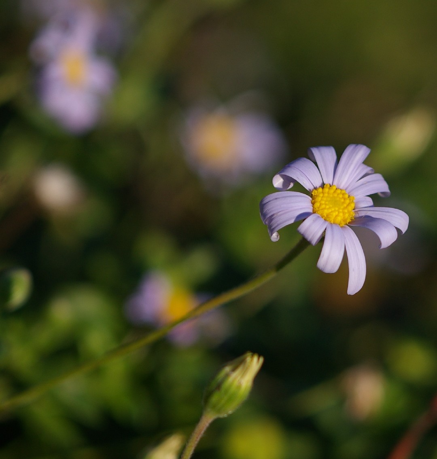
What's the range from the camera to point [331, 171]? Measure in m. Digits only.
Answer: 0.17
Could you estimate how far the green flower bud at pixel [232, 385] is from the camera? Measure in m. Digits only.
Answer: 0.16
Estimate how far from the lens point [326, 181] is. Measure in m. Digits only.
Answer: 0.17
From the white petal at pixel [354, 261], how far is the green flower bud at pixel [232, 385]? Measure in m. Digits only.
Answer: 0.03
Need depth of point [140, 309] from the camera. Measure in m. Digits only.
Answer: 0.23
the depth at the white petal at pixel [354, 261]? Measure in m. Digits only.
Answer: 0.15
